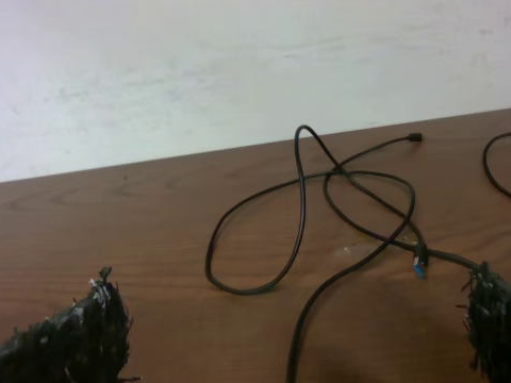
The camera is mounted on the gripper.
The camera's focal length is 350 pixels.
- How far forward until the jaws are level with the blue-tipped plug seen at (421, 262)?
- Around 19.7 centimeters forward.
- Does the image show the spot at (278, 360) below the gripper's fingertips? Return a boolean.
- True.
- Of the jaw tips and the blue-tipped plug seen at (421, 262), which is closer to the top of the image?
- The blue-tipped plug seen at (421, 262) is closer to the top edge than the jaw tips.
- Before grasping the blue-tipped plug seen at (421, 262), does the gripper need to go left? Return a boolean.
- false
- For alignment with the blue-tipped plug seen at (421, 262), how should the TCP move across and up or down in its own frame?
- Go 12.4 centimeters right and 12.6 centimeters down.
